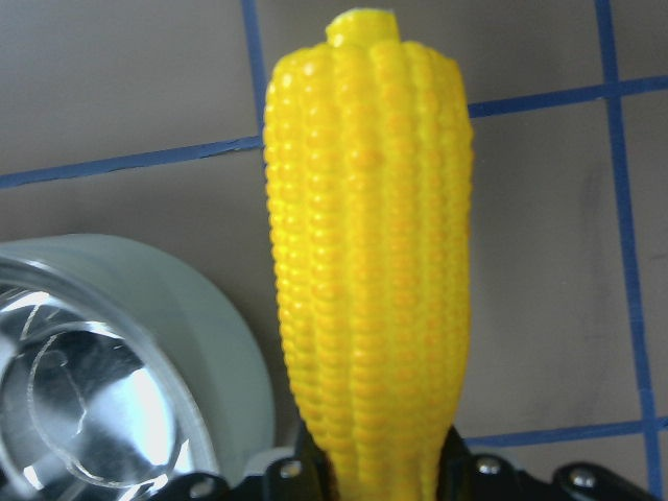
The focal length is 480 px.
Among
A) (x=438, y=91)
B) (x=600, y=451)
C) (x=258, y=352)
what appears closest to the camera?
(x=438, y=91)

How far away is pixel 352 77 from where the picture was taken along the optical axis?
0.101 metres

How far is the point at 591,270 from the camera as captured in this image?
0.336 metres

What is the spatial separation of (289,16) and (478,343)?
26.7cm

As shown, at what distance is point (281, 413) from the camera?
358mm

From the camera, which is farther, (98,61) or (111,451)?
(98,61)

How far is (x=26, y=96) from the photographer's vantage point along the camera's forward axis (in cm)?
35.7

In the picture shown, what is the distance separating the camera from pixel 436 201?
106 millimetres

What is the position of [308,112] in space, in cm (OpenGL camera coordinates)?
(-0.6, 3.0, -10.3)

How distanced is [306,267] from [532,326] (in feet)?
0.909

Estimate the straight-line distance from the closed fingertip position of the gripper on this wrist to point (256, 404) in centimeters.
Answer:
15.1

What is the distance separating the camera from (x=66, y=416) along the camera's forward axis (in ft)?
1.079

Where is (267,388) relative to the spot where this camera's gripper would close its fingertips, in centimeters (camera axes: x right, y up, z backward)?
(-5.7, -3.2, -15.9)

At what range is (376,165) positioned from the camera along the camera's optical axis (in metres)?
0.102

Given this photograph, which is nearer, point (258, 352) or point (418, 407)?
point (418, 407)

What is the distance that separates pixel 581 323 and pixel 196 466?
0.267 m

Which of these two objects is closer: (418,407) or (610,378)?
(418,407)

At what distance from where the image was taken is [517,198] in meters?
0.337

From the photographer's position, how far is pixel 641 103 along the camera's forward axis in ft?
1.074

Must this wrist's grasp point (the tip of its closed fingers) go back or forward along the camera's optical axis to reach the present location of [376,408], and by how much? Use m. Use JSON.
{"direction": "back", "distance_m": 0.048}

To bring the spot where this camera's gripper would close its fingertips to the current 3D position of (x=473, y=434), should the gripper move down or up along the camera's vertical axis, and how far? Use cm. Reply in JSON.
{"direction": "down", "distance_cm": 7.4}

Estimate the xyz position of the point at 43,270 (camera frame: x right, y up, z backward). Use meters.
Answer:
(-0.132, -0.008, -0.218)

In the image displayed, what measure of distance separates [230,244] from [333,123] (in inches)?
10.37

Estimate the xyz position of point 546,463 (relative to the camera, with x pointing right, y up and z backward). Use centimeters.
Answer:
(15.1, -15.2, -34.7)

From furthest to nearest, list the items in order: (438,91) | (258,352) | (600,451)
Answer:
(600,451) > (258,352) > (438,91)

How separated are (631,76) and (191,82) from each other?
305 millimetres

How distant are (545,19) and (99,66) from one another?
12.44 inches
